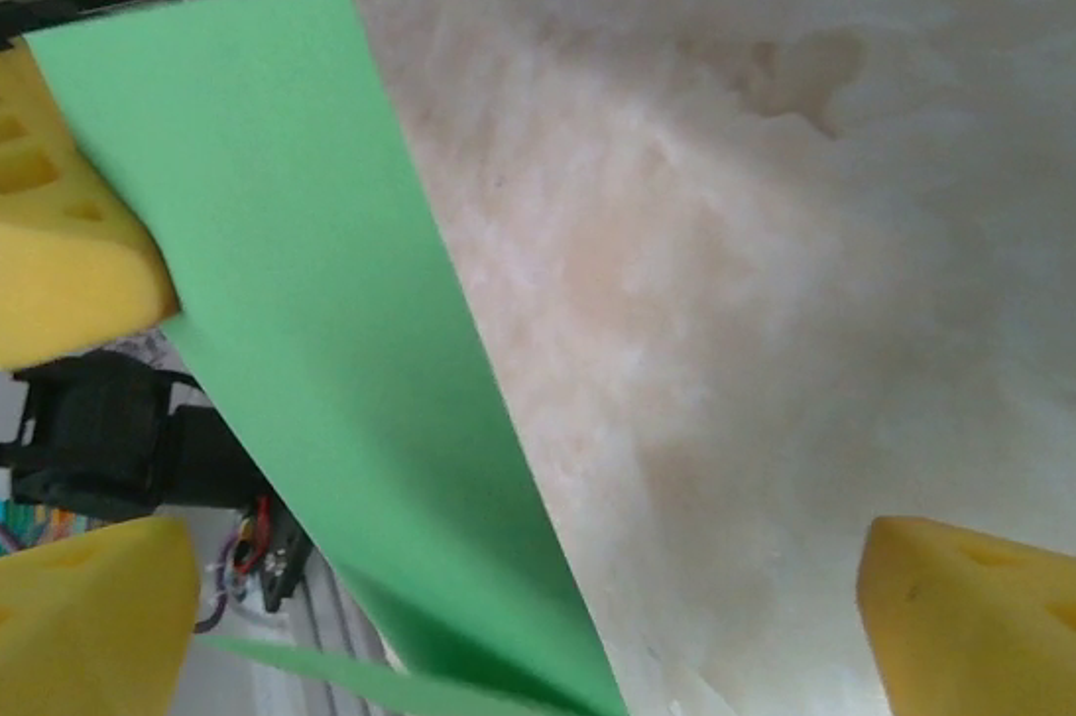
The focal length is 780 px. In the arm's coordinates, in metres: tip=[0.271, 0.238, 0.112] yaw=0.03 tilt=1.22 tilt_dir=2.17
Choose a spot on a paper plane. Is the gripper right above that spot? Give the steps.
Paper plane: at (331, 357)
Where the gripper would land: (975, 584)
Error right in the picture ≈ -0.003 m
Error up in the picture ≈ 0.022 m
Picture right, in the arm's axes = (cos(yaw), sin(yaw)) = (cos(0.03), sin(0.03)) = (1.000, 0.030)
Picture up, in the arm's axes = (-sin(yaw), cos(yaw)) = (-0.030, 1.000)
Move = error right · picture right + error up · picture up = -0.003 · (1.000, 0.030) + 0.022 · (-0.030, 1.000) = (-0.004, 0.022) m
New position = tip + move = (0.271, 0.238) + (-0.004, 0.022) = (0.267, 0.260) m
Distance to move = √((-0.004)² + 0.022²) = 0.022 m
Lined up (within 0.02 m)? 0.022 ≥ 0.02, so no
